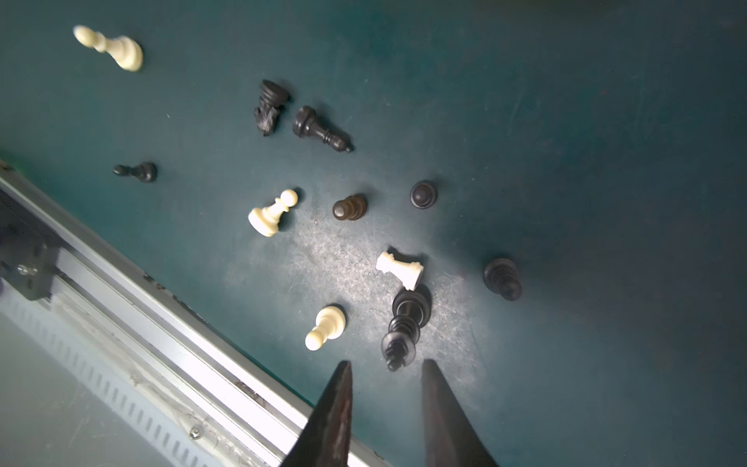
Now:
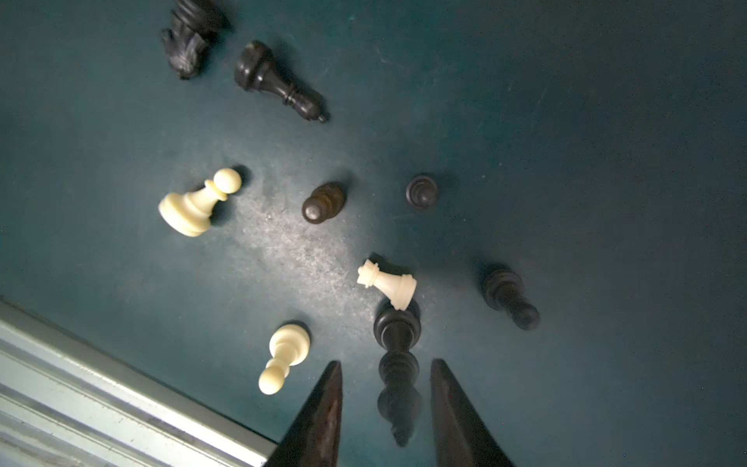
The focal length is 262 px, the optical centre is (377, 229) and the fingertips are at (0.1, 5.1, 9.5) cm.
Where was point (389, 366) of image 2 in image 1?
[398, 324]
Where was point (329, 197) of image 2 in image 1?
[352, 202]
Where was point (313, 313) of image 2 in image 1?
[347, 297]
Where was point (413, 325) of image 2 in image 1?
[423, 305]
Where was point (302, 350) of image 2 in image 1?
[338, 326]
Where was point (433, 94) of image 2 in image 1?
[426, 122]
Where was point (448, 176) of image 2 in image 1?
[443, 181]
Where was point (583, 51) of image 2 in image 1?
[546, 70]
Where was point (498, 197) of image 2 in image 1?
[487, 194]
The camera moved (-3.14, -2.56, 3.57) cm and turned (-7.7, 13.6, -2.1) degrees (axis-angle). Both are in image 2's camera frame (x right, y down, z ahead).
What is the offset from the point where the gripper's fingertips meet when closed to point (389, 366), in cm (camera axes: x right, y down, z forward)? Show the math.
Match in image 1: (398, 324)
Lens distortion: small
With the camera's turn undone = (398, 324) rotated by (7.7, -13.6, 2.1) degrees = (333, 286)
Parallax in y = 286 - 366 = -80 px
Pixels from centre = 286 - 229 = 57 px
Depth = (focal length × move down - pixels from centre × move ahead) / parallax = (262 × (-2.56) - 57 × 3.57) / (-80) = (-670.72 - 203.49) / (-80) = -874.21 / (-80) = 10.9 cm
Right of the camera ≈ 0.5 cm
Down from the camera ≈ 5.3 cm
Offset = (right, down, depth) - fingertips = (0.5, 5.3, 10.9) - (0.1, 5.1, 9.5) = (0.4, 0.2, 1.4) cm
Is that point where the fingertips would close? maybe
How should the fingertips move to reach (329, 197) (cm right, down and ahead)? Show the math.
Match in image 1: (352, 202)
Lens distortion: small
With the camera's turn undone = (352, 202) rotated by (7.7, -13.6, 2.1) degrees = (287, 161)
Parallax in x = 287 - 329 = -42 px
Pixels from centre = 287 - 377 = -90 px
Depth = (focal length × move right - pixels from centre × move ahead) / parallax = (262 × (-3.14) - (-90) × 3.57) / (-42) = (-822.68 - (-321.3)) / (-42) = -501.38 / (-42) = 11.9 cm
Right of the camera = (x - centre x) × depth / focal length = (329 - 377) × 11.9 / 262 = -2.2 cm
Down from the camera = (y - centre y) × depth / focal length = (197 - 229) × 11.9 / 262 = -1.5 cm
Offset = (right, down, depth) - fingertips = (-2.2, -1.5, 11.9) - (0.1, 5.1, 9.5) = (-2.3, -6.6, 2.4) cm
Is that point where the fingertips would close? no
